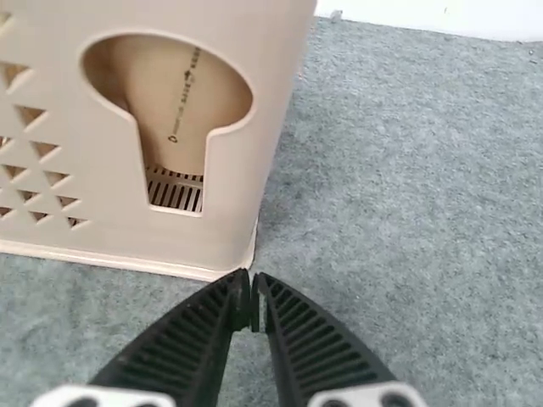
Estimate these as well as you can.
[request] how far is pixel (296, 366) from the cup located at (174, 102) in real life
In inches, please.
[reply] Approximately 3.2 in.
[request] Is it the case that pixel (366, 14) is closer to the camera than the cup located at (174, 102)? Write 1 for yes and 0 for no.
[reply] 0
[request] Is the distance from the camera to pixel (348, 90) greater than the distance to pixel (512, 19)? Write 1 for yes and 0 for no.
[reply] 0
[request] Please report the distance between the lens and pixel (148, 207). In inches, please.
[reply] Approximately 5.7 in.
[request] Report the depth value at pixel (50, 232). In inches, please.
[reply] Approximately 6.3 in.
[request] What's the depth to pixel (120, 336)? In inches, please.
[reply] Approximately 6.3 in.
[request] If you measured straight from pixel (512, 19) to pixel (120, 336) with a ruler, what would you get? In inches, please.
[reply] Approximately 16.0 in.
